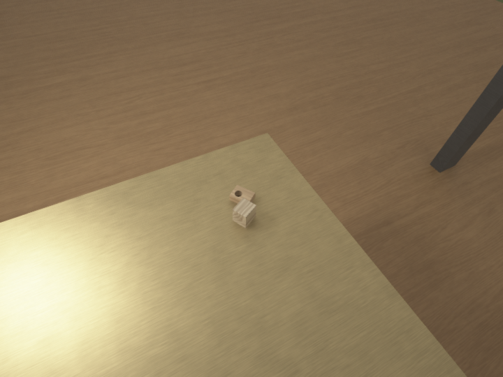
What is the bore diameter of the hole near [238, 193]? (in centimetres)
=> 2
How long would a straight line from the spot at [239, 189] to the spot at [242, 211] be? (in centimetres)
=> 10
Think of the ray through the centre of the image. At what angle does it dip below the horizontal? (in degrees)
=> 52
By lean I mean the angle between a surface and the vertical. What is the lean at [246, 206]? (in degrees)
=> 90
